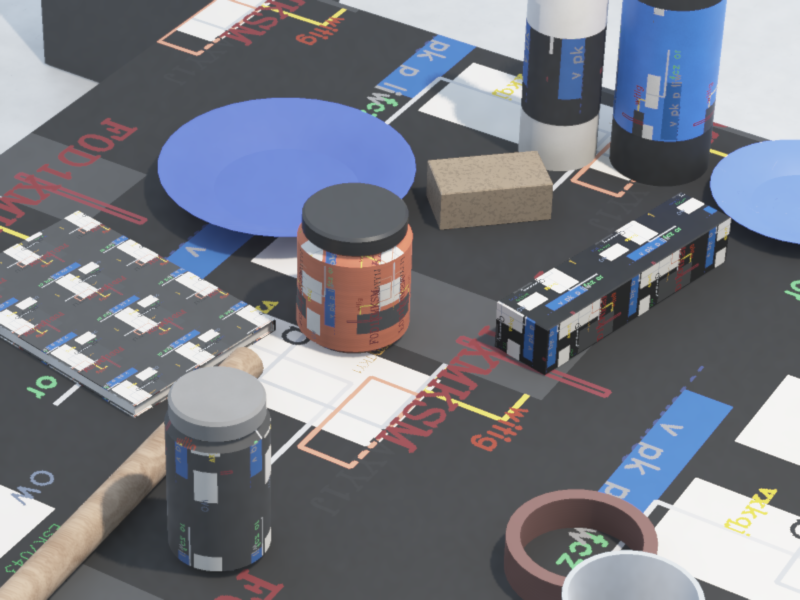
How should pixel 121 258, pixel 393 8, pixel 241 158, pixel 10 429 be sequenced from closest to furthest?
pixel 10 429 < pixel 121 258 < pixel 241 158 < pixel 393 8

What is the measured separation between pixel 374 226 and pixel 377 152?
0.775 feet

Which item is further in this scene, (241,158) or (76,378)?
(241,158)

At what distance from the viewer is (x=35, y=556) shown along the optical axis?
156.7 cm

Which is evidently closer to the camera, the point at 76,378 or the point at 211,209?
the point at 76,378

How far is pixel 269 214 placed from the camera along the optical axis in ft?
6.274

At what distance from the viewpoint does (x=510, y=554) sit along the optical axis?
1.583 meters

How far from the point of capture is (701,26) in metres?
1.889

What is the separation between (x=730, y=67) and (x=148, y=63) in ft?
5.587

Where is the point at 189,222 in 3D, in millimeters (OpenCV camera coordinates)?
(-154, -57, 1908)

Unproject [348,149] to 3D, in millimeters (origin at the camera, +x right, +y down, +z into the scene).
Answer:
(-39, -114, 1979)

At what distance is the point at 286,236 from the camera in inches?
74.68

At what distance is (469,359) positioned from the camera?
178.1 centimetres

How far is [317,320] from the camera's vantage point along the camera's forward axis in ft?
5.805

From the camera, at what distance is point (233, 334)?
70.08 inches

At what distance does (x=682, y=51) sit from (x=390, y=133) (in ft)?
0.761

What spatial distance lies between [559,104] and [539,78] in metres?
0.025
